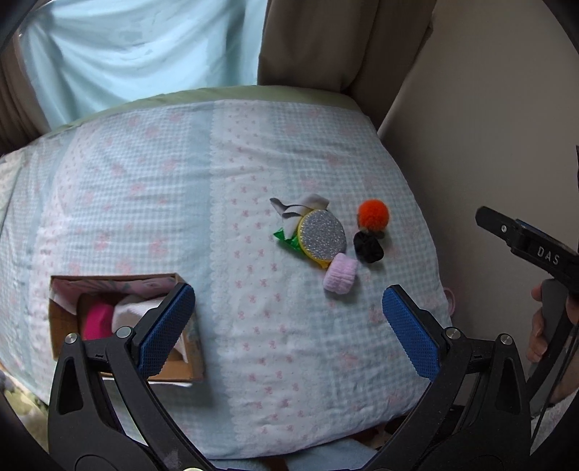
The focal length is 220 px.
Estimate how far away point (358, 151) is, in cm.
61.2
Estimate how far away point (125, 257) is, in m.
0.377
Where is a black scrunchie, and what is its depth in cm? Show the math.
Location: (368, 249)
Edge pixels: (355, 252), (378, 241)
Size in the image = sqrt((378 - 355)**2 + (252 - 241)**2) = 25 px
Physical size ~ 5.2 cm
Depth = focal length * physical size / size in the image = 220 * 5.2 / 25 = 45.8 cm
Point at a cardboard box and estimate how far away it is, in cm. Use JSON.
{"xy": [180, 370], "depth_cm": 25.5}
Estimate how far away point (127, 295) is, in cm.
33.0
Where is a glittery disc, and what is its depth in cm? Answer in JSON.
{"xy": [320, 231], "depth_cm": 43.9}
